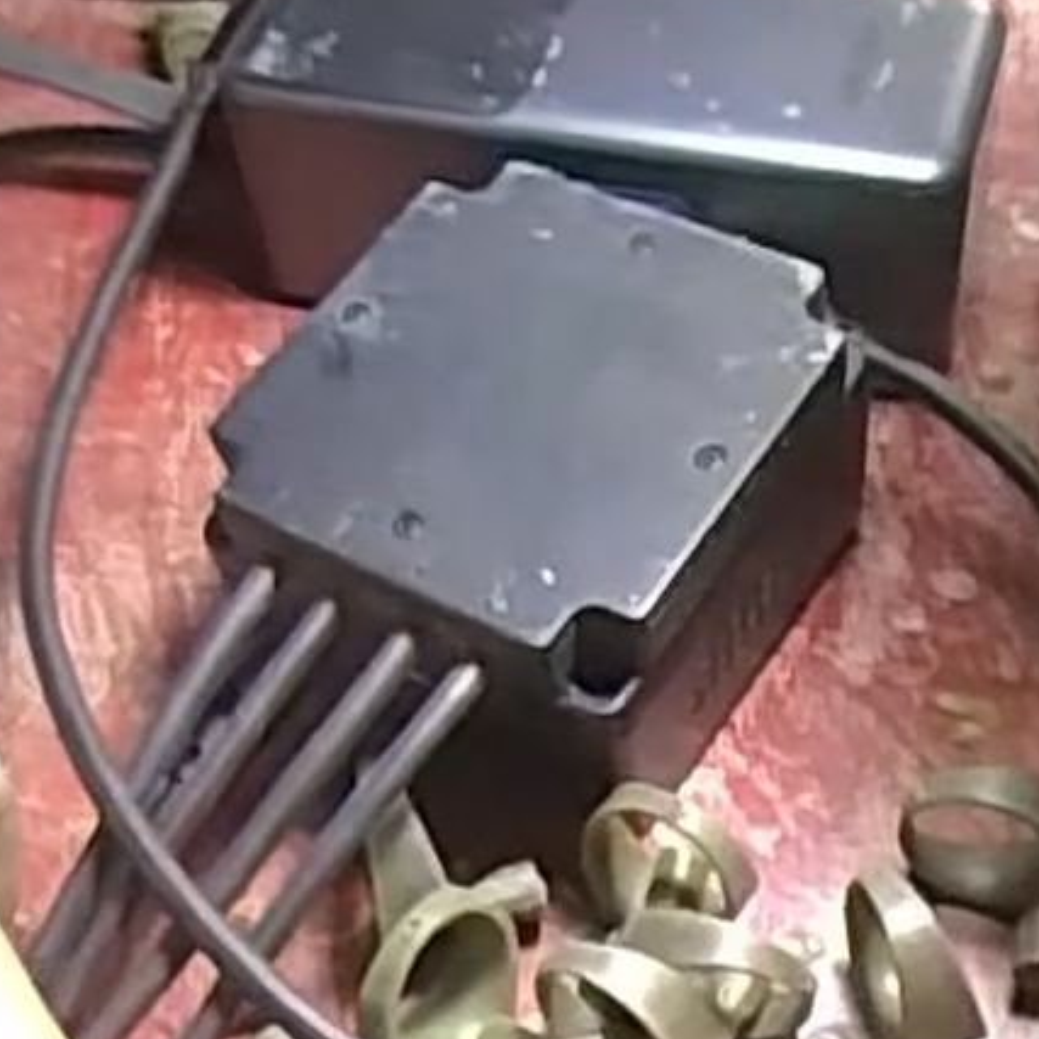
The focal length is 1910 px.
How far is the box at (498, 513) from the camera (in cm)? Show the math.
Edge pixels: (846, 342), (423, 797)
Physical size ≈ 9.4 cm
Size in pixels = √((846 − 423)² + (797 − 342)²) = 621 px
Depth = focal length × physical size / size in pixels = 1910 × 9.4 / 621 = 28.9 cm
